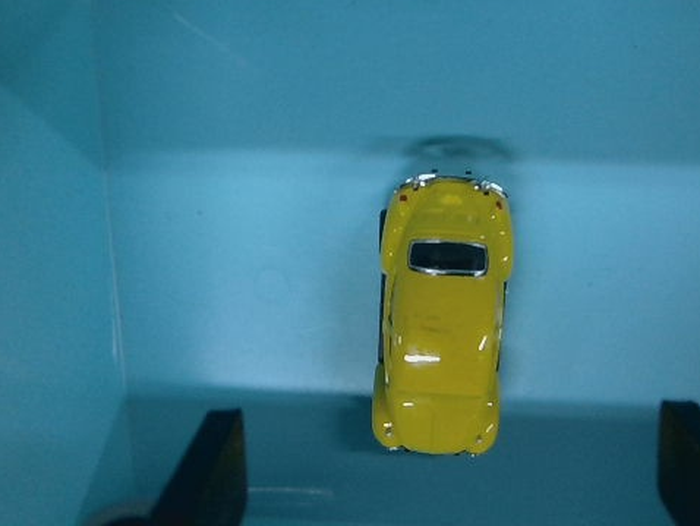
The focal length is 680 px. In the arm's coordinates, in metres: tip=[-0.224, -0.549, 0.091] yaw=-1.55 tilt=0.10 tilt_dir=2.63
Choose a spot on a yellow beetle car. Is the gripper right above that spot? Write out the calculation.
Yellow beetle car: at (447, 239)
Where the gripper would land: (443, 314)
Error right in the picture ≈ 0.002 m
Error up in the picture ≈ 0.025 m
Picture right, in the arm's axes = (cos(yaw), sin(yaw)) = (cos(-1.55), sin(-1.55)) = (0.021, -1.000)
Picture up, in the arm's axes = (-sin(yaw), cos(yaw)) = (1.000, 0.021)
Move = error right × picture right + error up × picture up = 0.002 × (0.021, -1.000) + 0.025 × (1.000, 0.021) = (0.025, -0.001) m
New position = tip + move = (-0.224, -0.549) + (0.025, -0.001) = (-0.199, -0.550) m
Length of the move = √(0.025² + (-0.001)²) = 0.025 m
Lined up (within 0.02 m)? 0.025 ≥ 0.02, so no
